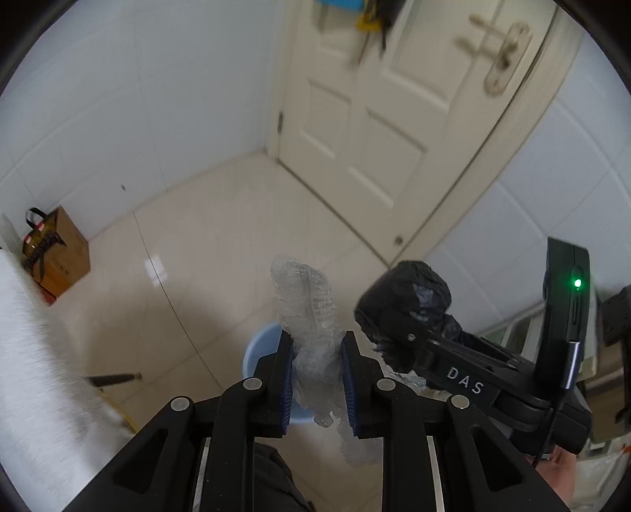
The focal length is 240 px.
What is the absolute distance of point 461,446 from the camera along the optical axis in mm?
43

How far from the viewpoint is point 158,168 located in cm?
57.5

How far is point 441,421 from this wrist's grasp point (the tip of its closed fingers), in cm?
8.4

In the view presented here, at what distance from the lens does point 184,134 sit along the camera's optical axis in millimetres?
537

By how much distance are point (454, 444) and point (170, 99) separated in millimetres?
743

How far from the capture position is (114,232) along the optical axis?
66.0cm

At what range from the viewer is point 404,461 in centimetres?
4.2

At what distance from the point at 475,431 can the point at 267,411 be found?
63 millimetres

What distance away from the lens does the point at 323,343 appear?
106 mm

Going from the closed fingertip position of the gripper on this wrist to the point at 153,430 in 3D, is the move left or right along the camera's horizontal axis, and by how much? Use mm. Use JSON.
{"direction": "left", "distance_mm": 47}

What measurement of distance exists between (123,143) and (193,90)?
0.787ft

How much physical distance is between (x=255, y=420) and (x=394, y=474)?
4.3 centimetres

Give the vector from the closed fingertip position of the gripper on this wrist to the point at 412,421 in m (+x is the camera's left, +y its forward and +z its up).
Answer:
(-0.028, -0.076, -0.007)

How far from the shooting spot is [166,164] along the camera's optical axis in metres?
0.578

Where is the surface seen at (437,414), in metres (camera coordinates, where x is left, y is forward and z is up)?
(-0.039, 0.061, -0.045)

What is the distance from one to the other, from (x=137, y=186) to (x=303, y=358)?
2.558 feet

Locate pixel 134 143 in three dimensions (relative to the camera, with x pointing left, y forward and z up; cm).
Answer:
(49.3, 46.5, 35.5)

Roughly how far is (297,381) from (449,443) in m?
0.073

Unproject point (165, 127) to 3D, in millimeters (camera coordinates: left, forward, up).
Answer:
(403, 484, 394)

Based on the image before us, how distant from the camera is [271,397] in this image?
7.1cm

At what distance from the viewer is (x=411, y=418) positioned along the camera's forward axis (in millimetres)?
56
